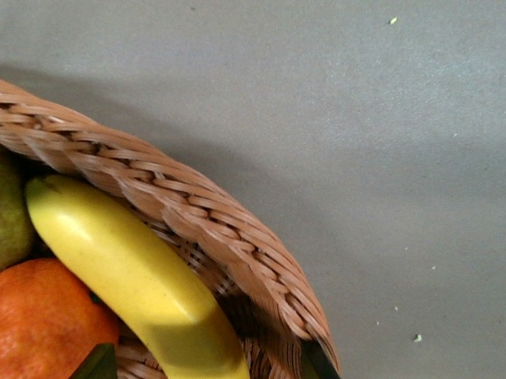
Quick one: is the banana at (105, 244) leftward of the tool tip?
yep
fingers to the orange fruit at (18, 336) how far
80 mm
Could you work out the full three-part move from my fingertips to the basket at (258, 281)?
right by 21 mm / up by 37 mm / back by 13 mm
How far away from the viewer does the banana at (105, 244) sit?
154 mm
